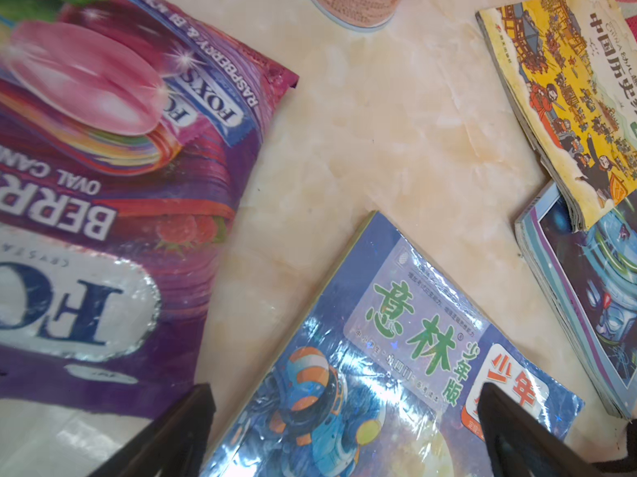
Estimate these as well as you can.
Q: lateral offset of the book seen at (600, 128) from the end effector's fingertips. 236 millimetres right
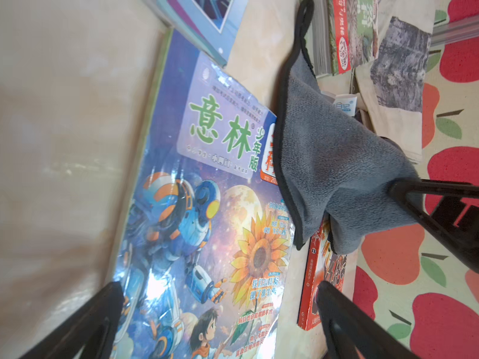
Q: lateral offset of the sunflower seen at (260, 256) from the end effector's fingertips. 40 millimetres right
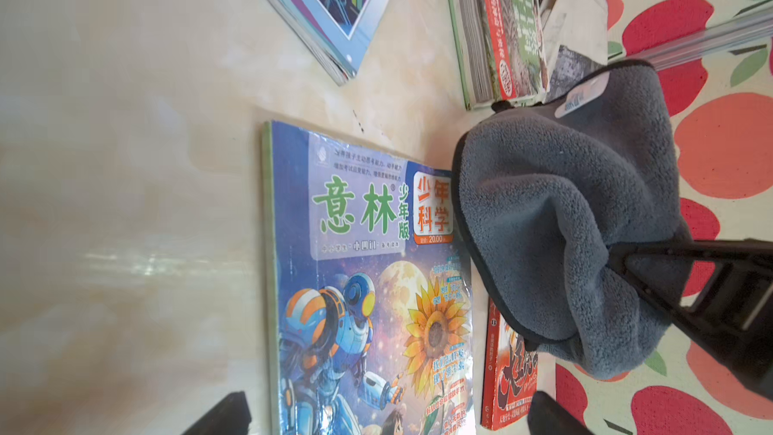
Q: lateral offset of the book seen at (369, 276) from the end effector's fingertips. 12 millimetres left
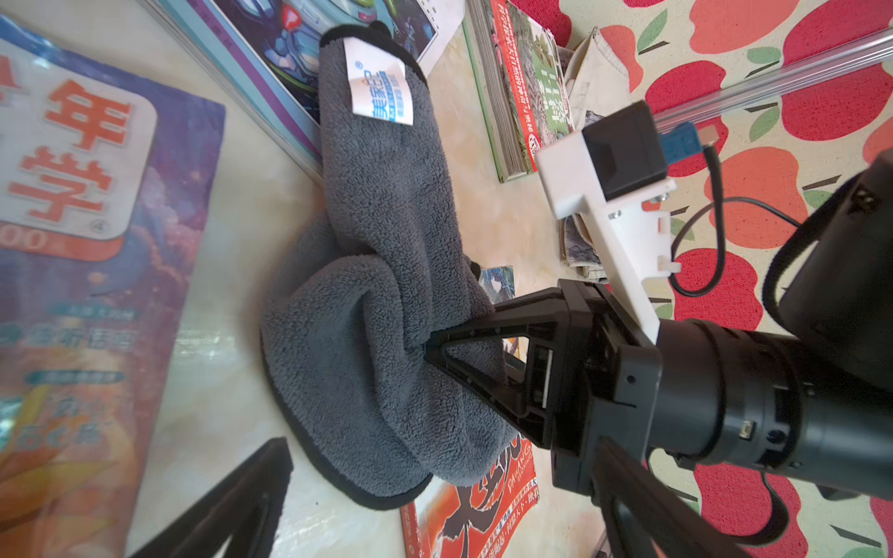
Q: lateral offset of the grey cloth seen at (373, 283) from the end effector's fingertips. 28 millimetres left
